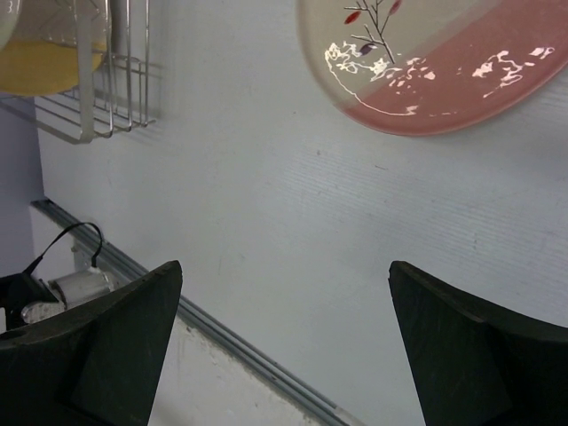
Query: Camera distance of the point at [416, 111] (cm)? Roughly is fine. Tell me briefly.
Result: The point at [416, 111] lies at roughly 25 cm from the camera.
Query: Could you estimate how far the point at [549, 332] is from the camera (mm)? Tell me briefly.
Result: The point at [549, 332] appears at a camera distance of 72 mm.
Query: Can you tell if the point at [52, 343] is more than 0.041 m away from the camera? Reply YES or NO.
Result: YES
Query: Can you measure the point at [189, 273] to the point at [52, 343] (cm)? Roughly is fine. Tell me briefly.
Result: The point at [189, 273] and the point at [52, 343] are 44 cm apart.
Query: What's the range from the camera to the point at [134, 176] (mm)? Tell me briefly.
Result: From where the picture was taken, the point at [134, 176] is about 524 mm away.
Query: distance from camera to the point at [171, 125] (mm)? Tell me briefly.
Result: The depth of the point at [171, 125] is 449 mm.
